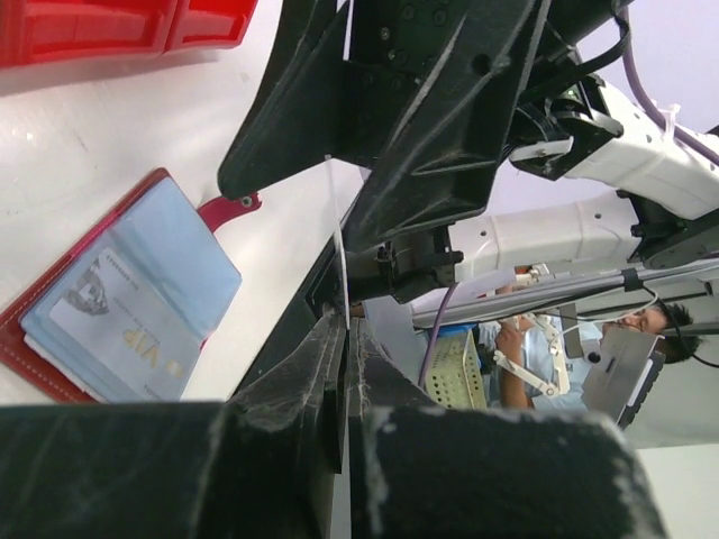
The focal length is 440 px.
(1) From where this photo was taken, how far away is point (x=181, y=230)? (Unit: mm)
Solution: approximately 296 mm
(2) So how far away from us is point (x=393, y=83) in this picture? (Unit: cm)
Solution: approximately 20.3 cm
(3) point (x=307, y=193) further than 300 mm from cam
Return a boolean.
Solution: true
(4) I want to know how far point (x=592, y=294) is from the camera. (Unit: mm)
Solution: approximately 761 mm
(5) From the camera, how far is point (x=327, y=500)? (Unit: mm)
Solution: approximately 84 mm
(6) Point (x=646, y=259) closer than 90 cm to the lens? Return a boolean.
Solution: true
